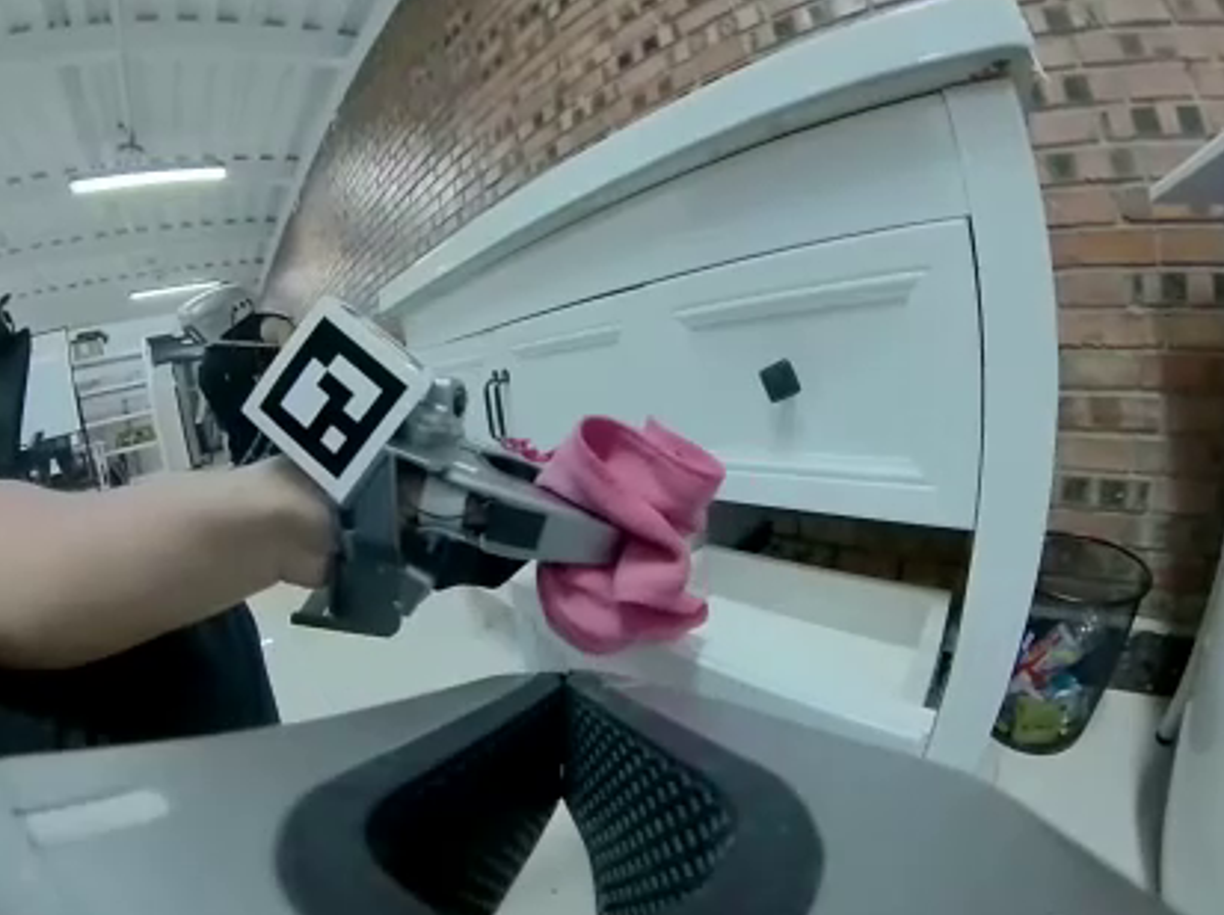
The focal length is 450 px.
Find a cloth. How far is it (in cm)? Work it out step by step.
Pixel: (626, 525)
Opposite edges: (629, 424), (629, 647)
Apparent span = 647 - 424 = 223 px
True span ≈ 11.4 cm
Distance = focal length · true span / apparent span = 450 · 11.4 / 223 = 23.0 cm
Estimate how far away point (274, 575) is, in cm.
19.4
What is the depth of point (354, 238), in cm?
217.3
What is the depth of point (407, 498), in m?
0.197
